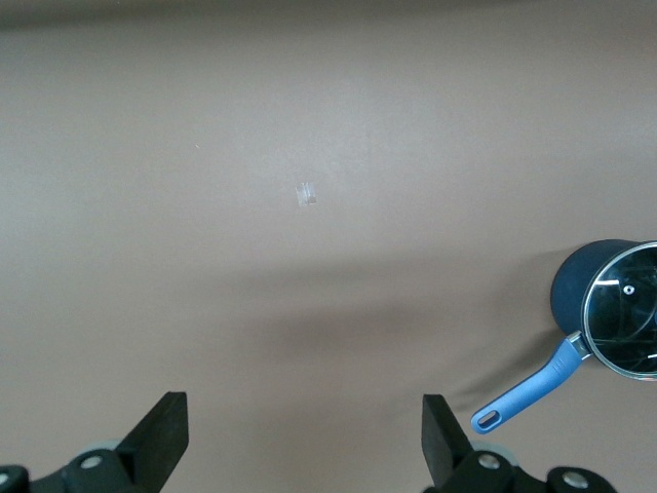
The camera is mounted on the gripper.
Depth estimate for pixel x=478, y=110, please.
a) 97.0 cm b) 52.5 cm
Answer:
b
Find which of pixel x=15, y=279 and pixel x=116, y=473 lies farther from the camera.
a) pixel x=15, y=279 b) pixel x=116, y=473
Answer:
a
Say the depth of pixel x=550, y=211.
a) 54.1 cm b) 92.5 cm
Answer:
a
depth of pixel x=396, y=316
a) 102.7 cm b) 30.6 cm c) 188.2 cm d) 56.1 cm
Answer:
d
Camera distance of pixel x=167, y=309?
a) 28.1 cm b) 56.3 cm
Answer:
b
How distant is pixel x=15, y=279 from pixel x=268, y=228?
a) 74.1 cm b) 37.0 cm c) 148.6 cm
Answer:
b
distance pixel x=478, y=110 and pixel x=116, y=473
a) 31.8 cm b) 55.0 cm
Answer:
b
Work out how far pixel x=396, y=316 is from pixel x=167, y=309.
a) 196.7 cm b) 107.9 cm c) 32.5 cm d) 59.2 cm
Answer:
c
